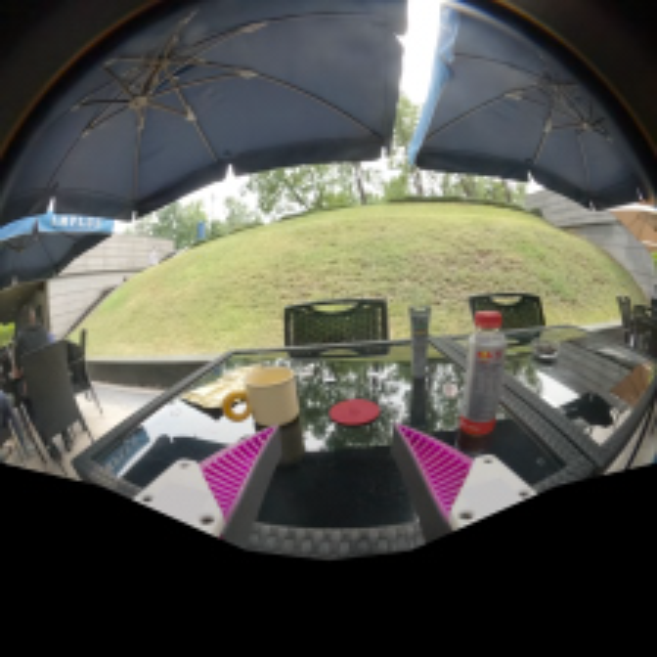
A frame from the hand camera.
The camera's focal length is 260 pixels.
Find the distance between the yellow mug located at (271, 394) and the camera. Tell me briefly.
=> Estimated at 40 cm.
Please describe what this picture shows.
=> The picture shows an outdoor seating area beneath dark umbrellas, where a gripper faces a glass-topped table holding several items, with chairs and a grassy slope beyond.
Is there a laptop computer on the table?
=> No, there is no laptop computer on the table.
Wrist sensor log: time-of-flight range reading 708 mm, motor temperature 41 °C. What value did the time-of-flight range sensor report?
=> The time-of-flight range sensor reported 708 mm.
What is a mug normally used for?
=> Holding and drinking beverages.
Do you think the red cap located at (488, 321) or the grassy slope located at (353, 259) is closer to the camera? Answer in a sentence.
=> The red cap is closest.
